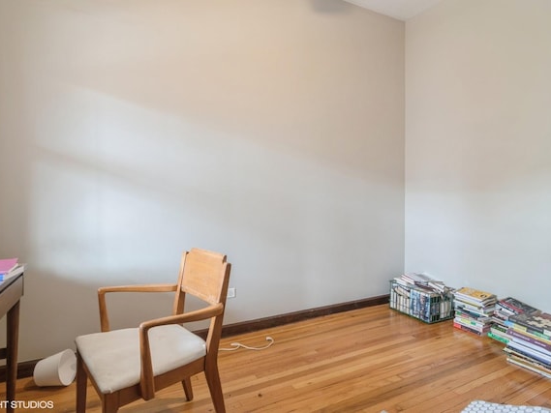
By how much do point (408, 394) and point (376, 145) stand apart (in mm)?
2332

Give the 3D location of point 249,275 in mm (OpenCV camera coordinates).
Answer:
(-221, 588, 2837)

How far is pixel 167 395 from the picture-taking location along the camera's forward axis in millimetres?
1956

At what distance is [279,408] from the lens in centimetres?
182

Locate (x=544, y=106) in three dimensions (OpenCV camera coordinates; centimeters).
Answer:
(203, -75, 245)

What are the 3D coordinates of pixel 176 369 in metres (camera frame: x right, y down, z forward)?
(-0.43, 0.71, 1.44)

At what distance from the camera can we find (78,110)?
2.29 metres

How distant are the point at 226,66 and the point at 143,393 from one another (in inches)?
92.2

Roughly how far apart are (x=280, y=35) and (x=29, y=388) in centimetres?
316

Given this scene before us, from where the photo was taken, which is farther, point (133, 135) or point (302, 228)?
point (302, 228)

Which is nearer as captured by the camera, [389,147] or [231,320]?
[231,320]

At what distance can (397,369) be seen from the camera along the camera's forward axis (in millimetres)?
2193

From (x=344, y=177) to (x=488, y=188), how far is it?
1.26 meters

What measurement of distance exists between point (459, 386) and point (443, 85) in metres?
2.64

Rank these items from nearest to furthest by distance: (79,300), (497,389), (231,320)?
(497,389) < (79,300) < (231,320)

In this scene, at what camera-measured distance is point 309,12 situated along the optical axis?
9.97 feet

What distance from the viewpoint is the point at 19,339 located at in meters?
2.17

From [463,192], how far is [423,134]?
0.75m

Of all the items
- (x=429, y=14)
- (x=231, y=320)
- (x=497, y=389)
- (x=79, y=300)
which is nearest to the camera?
(x=497, y=389)

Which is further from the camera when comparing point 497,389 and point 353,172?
point 353,172

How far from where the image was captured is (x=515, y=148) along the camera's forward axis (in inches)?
104

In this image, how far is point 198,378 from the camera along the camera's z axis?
7.06 ft

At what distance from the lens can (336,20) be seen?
10.4 ft
